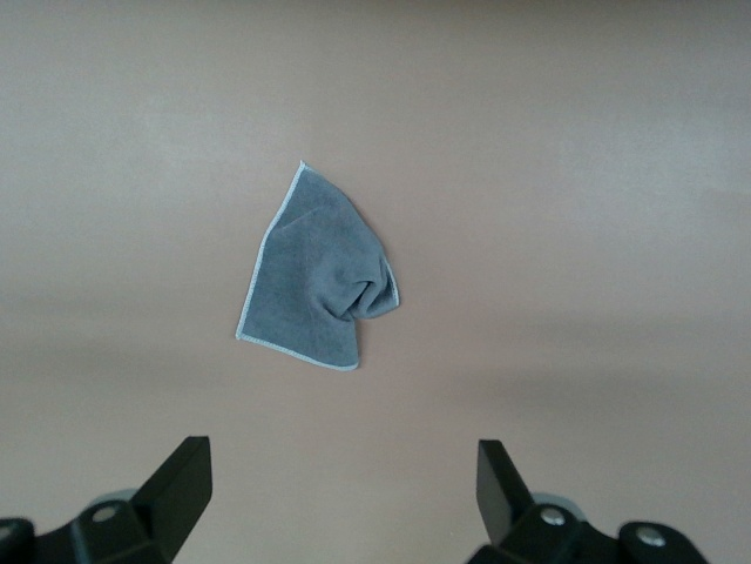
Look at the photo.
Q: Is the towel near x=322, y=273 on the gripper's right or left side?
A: left
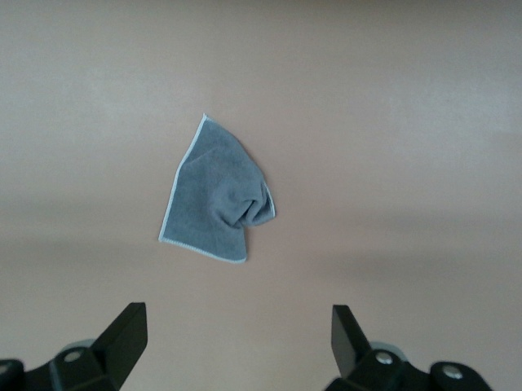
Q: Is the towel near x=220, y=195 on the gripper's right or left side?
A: left
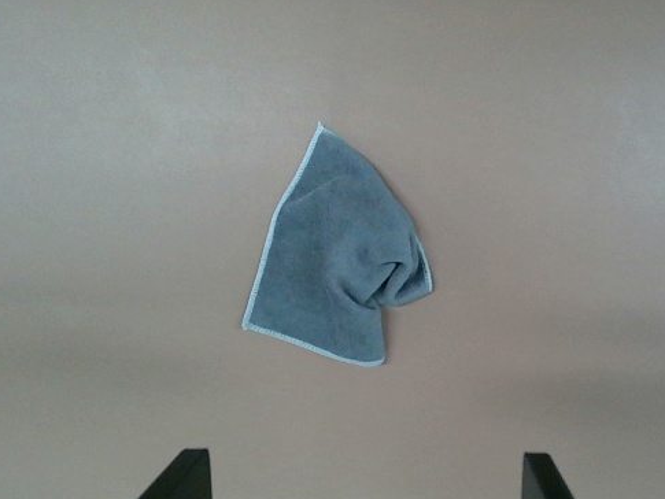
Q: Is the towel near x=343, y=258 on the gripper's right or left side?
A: left
